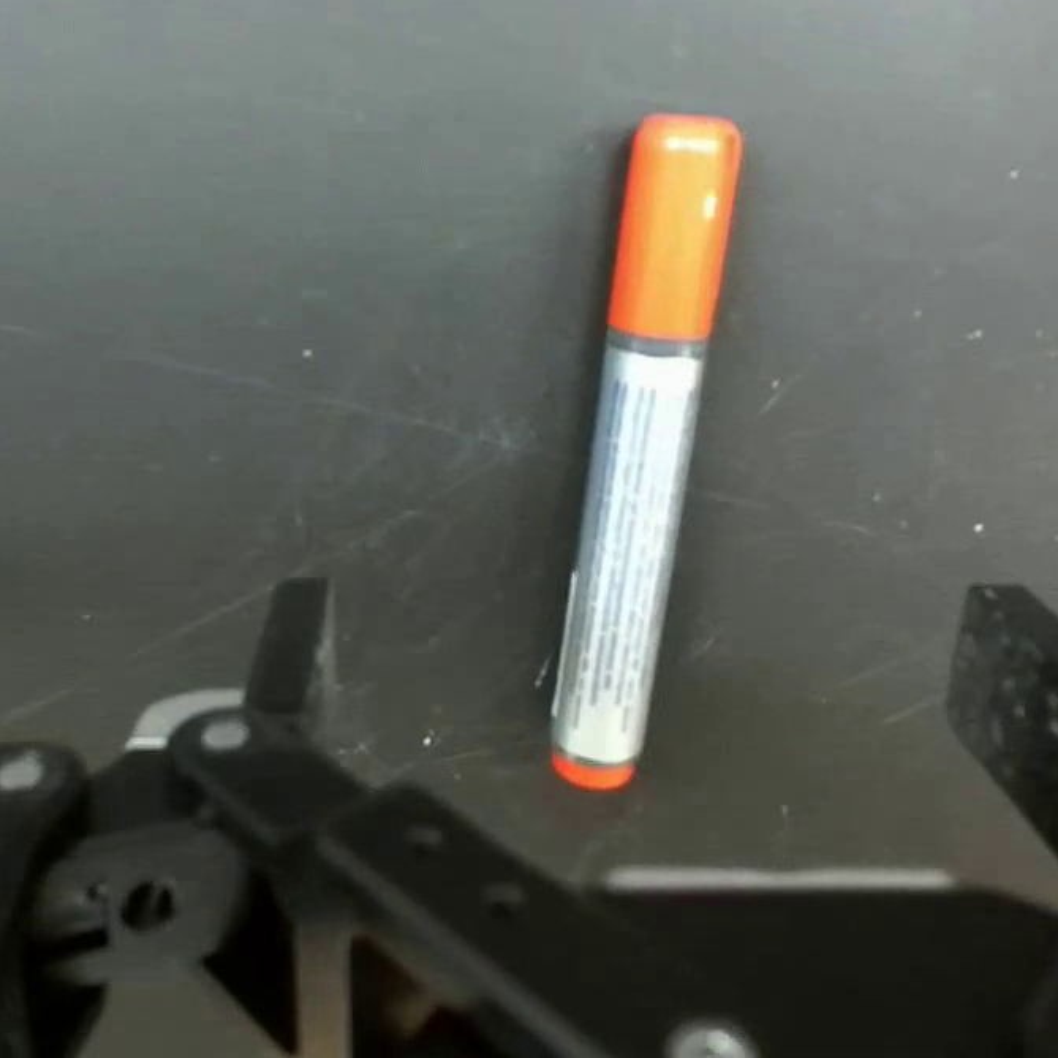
- What's the minimum gripper opening that fits around the marker?
A: 13.6 centimeters
B: 3.5 centimeters
C: 1.8 centimeters
D: 6.9 centimeters
- C
- How long is the marker?
A: 20.2 centimeters
B: 31.2 centimeters
C: 13.1 centimeters
D: 8.5 centimeters
- C
- How far away does the marker sit from the point where this was shot?
A: 19.9 centimeters
B: 11.4 centimeters
- A
